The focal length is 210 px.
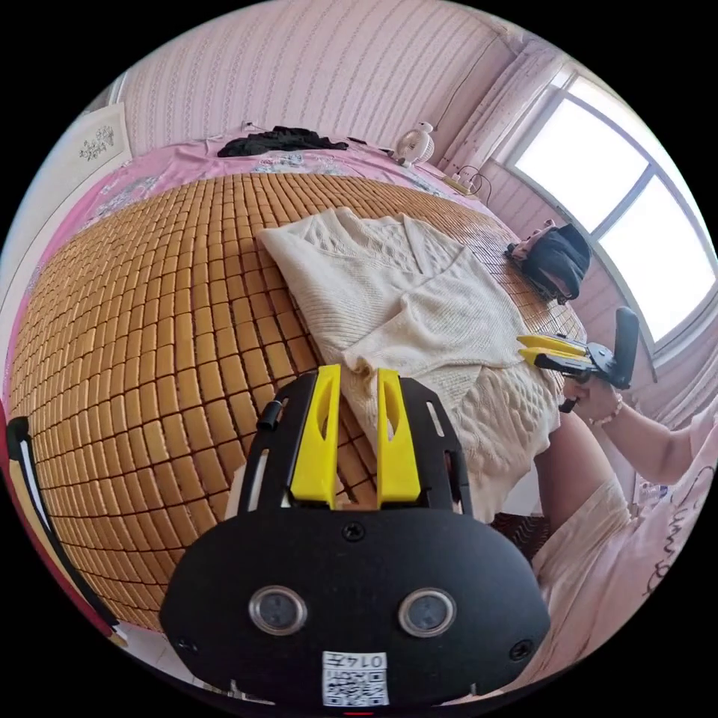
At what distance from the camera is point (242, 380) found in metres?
0.197

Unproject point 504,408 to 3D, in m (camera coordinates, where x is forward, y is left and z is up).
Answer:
(0.267, -0.213, -0.063)

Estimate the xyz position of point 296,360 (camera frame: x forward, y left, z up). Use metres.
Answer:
(0.223, 0.070, 0.007)

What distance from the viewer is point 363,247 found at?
0.341 m

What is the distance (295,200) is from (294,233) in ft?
0.597

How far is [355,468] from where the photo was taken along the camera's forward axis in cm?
19.8

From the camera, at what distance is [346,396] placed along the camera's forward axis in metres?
0.209

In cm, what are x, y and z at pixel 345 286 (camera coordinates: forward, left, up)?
(26.9, 2.0, 10.7)

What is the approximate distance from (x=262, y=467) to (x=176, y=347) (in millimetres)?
216

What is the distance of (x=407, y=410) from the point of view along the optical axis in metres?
0.091

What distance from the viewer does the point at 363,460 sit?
0.205 m

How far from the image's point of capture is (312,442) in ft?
0.251

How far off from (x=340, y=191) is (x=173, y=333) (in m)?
0.538

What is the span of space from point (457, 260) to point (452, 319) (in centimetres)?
22.7

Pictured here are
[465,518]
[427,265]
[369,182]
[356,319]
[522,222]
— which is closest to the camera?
[465,518]

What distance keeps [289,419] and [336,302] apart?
181 millimetres

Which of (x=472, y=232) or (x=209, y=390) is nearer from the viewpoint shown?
(x=209, y=390)

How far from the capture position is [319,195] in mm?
415

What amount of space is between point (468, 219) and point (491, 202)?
1.375 meters

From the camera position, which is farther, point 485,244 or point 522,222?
point 522,222

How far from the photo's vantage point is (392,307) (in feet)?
0.926

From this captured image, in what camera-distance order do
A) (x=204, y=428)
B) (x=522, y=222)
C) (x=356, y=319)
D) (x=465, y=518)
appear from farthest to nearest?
(x=522, y=222)
(x=356, y=319)
(x=204, y=428)
(x=465, y=518)

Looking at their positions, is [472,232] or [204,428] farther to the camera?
[472,232]
